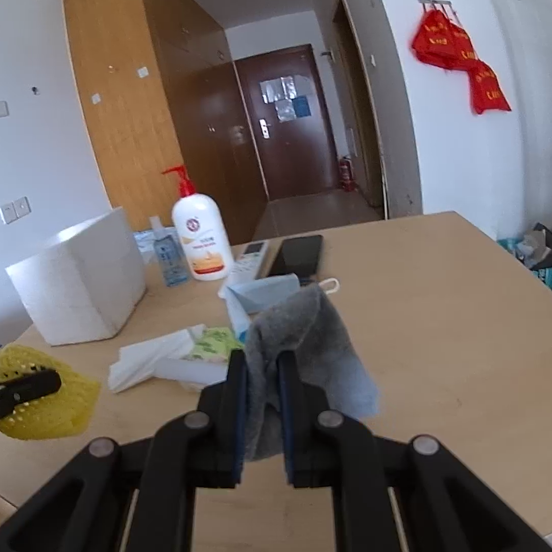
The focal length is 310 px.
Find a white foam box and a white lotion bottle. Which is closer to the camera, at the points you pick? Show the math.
White foam box: at (80, 289), depth ≈ 39.0 cm
White lotion bottle: at (197, 215), depth ≈ 47.7 cm
Depths: 39.0 < 47.7
Closer: white foam box
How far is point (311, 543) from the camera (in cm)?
14.2
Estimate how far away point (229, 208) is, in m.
2.428
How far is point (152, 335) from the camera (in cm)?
41.8
